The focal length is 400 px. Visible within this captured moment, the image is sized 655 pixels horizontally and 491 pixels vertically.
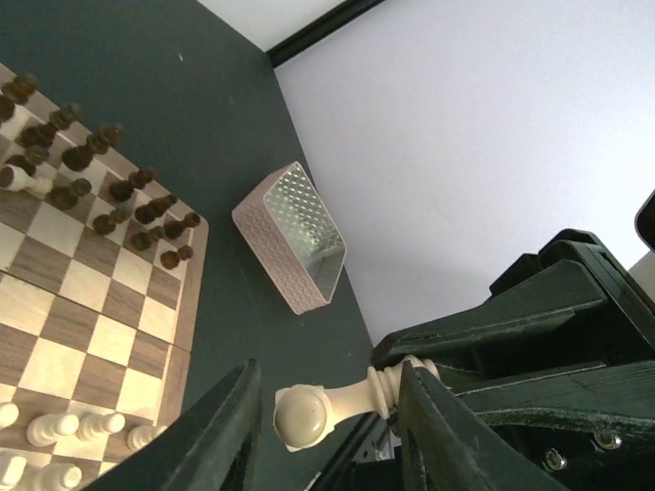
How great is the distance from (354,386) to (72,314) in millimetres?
223

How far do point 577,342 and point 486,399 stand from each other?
0.06 meters

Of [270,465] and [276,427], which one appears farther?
[270,465]

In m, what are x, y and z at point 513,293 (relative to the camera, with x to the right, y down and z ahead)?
(0.060, 0.015, 0.131)

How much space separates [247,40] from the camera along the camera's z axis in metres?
0.76

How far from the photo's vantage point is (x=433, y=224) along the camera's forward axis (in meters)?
0.77

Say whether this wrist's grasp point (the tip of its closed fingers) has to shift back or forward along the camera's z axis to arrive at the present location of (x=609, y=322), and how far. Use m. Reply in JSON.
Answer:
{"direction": "forward", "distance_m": 0.037}

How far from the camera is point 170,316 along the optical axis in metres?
0.33

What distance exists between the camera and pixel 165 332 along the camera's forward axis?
1.042ft

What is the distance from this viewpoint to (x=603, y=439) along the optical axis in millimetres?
122

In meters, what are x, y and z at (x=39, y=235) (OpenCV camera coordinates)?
(-0.187, -0.008, 0.257)

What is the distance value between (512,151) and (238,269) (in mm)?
529

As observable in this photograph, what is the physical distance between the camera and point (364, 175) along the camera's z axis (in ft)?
2.67

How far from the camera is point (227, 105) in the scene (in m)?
0.60

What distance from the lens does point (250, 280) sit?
0.49 metres

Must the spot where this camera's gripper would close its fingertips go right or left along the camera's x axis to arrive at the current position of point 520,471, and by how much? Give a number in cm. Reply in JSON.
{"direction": "right", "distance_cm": 2.4}

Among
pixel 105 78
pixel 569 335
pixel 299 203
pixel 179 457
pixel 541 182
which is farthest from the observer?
pixel 541 182

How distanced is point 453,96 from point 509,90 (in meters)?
0.10

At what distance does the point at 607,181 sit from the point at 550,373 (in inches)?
27.03

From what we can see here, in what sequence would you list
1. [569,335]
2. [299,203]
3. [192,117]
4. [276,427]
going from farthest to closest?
[299,203] > [192,117] > [569,335] > [276,427]

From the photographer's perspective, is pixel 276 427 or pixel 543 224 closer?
pixel 276 427

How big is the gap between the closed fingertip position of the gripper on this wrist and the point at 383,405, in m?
0.03

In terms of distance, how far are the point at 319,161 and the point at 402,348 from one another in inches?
30.09

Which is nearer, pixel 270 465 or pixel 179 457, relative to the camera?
pixel 179 457

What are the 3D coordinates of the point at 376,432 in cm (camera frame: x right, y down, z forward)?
(7.3, 28.9, 62.8)

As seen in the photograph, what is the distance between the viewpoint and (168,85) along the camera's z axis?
19.04 inches

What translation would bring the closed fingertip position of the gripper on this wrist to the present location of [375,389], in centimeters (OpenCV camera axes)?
(1.2, 0.7, 1.8)
